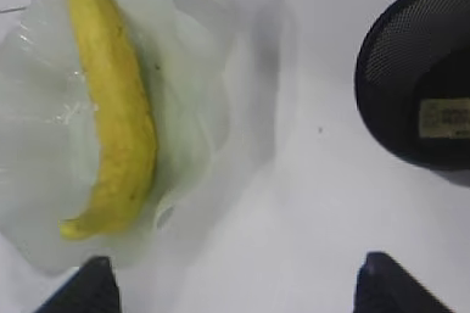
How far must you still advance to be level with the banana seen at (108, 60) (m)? Looks like 0.318m.
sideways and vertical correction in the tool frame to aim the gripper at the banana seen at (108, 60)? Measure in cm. You'd move 8.2cm left and 4.8cm down.
